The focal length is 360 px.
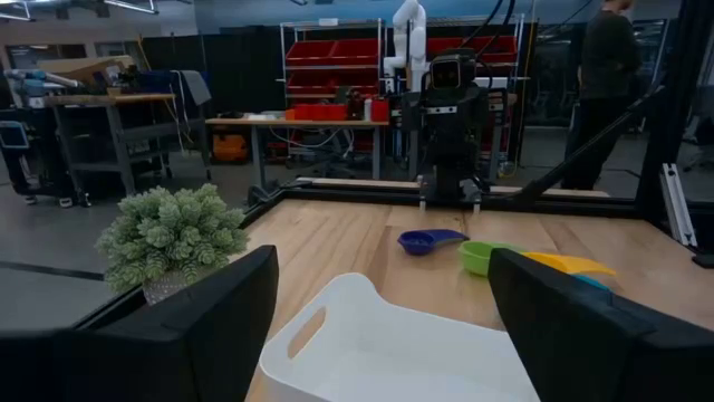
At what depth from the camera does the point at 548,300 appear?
0.263ft

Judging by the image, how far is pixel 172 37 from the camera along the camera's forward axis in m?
4.19

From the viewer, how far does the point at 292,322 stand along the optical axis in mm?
286

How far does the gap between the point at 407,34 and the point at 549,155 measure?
6.996ft

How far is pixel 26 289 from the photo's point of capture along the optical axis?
2128 millimetres

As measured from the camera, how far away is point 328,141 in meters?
4.14

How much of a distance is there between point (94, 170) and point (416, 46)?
3.16 m

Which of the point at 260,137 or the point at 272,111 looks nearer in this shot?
the point at 260,137

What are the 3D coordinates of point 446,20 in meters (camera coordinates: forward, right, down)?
(3.951, 0.956, -2.025)

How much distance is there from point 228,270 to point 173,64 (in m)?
4.93

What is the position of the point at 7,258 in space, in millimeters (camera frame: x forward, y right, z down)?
(2507, -2470, 375)

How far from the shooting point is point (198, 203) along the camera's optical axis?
0.38 m

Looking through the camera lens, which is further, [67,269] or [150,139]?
[150,139]

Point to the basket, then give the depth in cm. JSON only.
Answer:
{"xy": [379, 352], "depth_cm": 33.9}

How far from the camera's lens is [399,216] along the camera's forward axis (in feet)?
2.35

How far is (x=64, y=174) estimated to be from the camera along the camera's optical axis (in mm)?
3515

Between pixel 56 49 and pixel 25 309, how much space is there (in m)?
3.69

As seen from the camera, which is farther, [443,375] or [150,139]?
[150,139]
